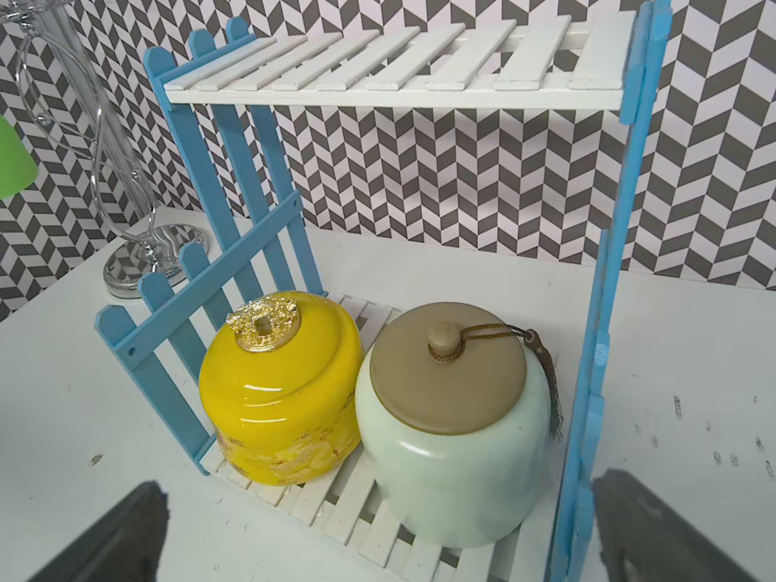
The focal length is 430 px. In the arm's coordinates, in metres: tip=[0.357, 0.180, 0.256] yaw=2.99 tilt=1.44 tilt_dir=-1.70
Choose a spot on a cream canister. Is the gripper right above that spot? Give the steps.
Cream canister: pixel (453, 443)
Going straight down, the gripper lands: below the picture
Gap right in the picture ≈ 0.032 m
Gap up in the picture ≈ 0.093 m
Picture right, in the arm's axes = (cos(yaw), sin(yaw)) = (cos(2.99), sin(2.99)) = (-0.989, 0.151)
Picture up, in the arm's axes = (-sin(yaw), cos(yaw)) = (-0.151, -0.989)
Move = gap right * picture right + gap up * picture up = 0.032 * (-0.989, 0.151) + 0.093 * (-0.151, -0.989) = (-0.046, -0.087) m
Target = tip + move = (0.357, 0.180) + (-0.046, -0.087) = (0.311, 0.093) m
Distance to move = sqrt((-0.046)^2 + (-0.087)^2) = 0.098 m
Lined up (within 0.02 m)? 0.098 >= 0.02, so no
